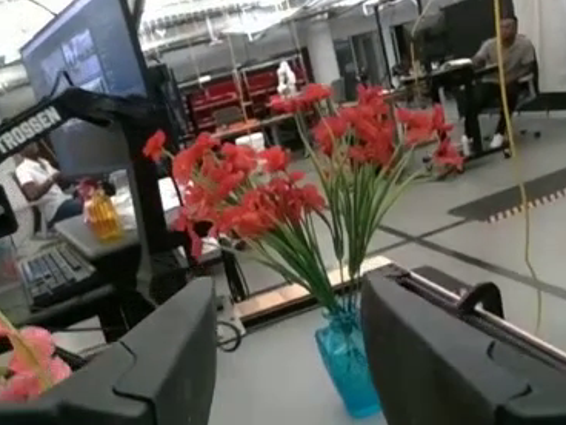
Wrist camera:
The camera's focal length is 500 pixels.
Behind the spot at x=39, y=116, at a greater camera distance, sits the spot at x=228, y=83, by 15.4 feet.
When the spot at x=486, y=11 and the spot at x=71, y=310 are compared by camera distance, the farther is the spot at x=486, y=11.
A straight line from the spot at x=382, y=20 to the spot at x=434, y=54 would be 2.3 feet long.
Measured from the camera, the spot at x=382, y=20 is 18.3 feet away.
